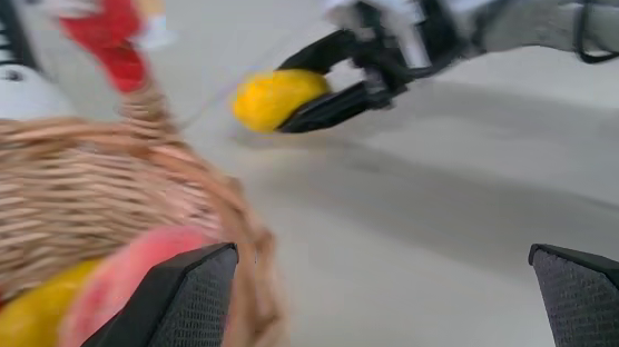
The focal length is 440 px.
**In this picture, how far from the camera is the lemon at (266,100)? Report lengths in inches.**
It's roughly 12.4in from the lens.

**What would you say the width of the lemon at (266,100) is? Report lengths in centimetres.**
About 3.6cm across.

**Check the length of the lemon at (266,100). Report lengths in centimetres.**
Around 6.3cm, longest side.

